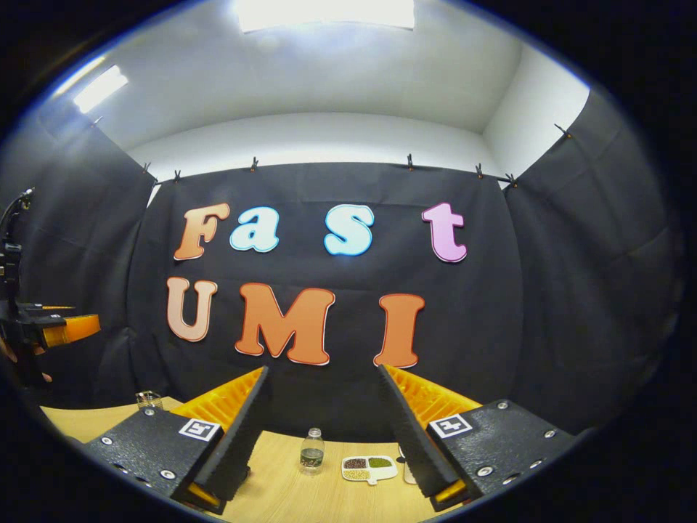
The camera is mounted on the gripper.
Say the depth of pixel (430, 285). 79.1 centimetres
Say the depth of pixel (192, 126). 155.2 centimetres
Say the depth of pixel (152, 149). 142.7 centimetres
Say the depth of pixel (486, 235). 86.1 centimetres
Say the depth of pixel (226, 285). 76.7 centimetres
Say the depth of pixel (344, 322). 74.6 centimetres
